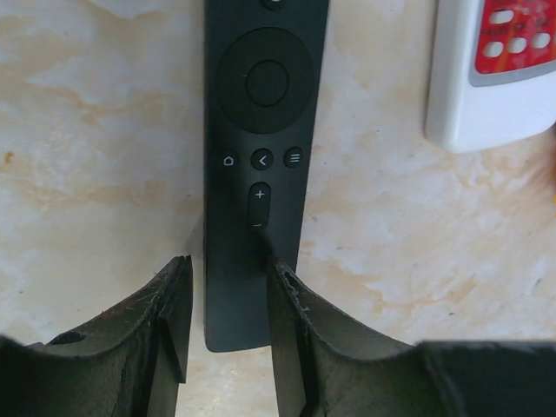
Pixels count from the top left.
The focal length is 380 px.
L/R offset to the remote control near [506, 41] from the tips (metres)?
0.097 metres to the right
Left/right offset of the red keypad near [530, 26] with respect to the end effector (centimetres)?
10.5 centimetres to the right
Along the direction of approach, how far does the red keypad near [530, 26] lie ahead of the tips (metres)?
0.050 metres
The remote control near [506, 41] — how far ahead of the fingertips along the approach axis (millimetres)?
47 millimetres
